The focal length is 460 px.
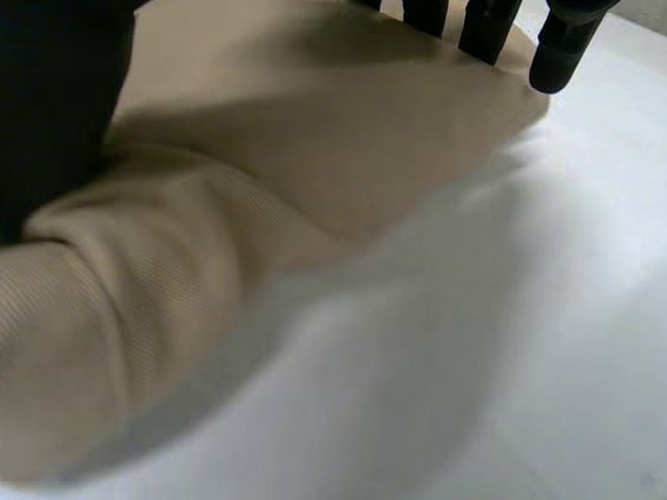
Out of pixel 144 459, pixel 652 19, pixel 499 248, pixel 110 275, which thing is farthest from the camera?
pixel 652 19

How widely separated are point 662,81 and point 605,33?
0.115 meters

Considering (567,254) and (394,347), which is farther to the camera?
(567,254)

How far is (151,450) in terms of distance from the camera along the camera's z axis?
0.096m

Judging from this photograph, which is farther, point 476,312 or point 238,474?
point 476,312

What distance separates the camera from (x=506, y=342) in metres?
0.133

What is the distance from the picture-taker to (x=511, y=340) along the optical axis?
13.4 centimetres

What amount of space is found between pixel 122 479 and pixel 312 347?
0.050 meters

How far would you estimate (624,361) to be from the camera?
0.136 m

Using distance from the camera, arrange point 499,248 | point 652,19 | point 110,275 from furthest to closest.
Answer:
point 652,19, point 499,248, point 110,275

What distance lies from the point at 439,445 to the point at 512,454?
0.018m

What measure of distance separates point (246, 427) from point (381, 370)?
0.036 metres

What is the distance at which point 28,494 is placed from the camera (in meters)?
0.087

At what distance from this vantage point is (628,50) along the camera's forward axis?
1.321 feet

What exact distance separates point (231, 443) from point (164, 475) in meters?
0.014

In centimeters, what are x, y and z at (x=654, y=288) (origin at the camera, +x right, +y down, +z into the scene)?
(11.5, 1.4, 16.3)

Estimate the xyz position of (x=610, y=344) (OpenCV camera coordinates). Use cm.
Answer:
(8.4, 2.9, 14.0)

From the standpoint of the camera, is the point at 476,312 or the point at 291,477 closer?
the point at 291,477

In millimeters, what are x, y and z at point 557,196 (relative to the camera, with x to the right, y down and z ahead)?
(95, -23, 194)

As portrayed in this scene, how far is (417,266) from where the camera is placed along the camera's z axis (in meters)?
0.148

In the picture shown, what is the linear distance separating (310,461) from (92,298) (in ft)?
0.189

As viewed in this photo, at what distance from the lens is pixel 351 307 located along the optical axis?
0.131 metres

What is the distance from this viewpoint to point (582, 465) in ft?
0.363
